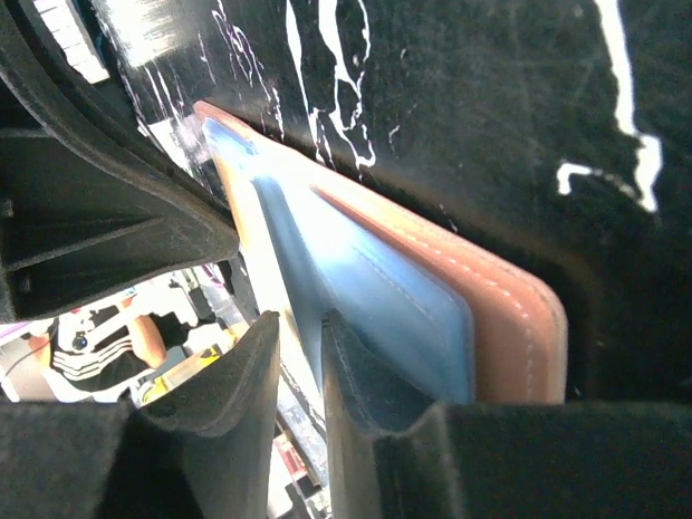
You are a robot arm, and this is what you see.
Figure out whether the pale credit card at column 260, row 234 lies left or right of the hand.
left

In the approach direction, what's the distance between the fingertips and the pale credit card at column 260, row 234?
0.021m

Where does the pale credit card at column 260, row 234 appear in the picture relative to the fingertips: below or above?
above

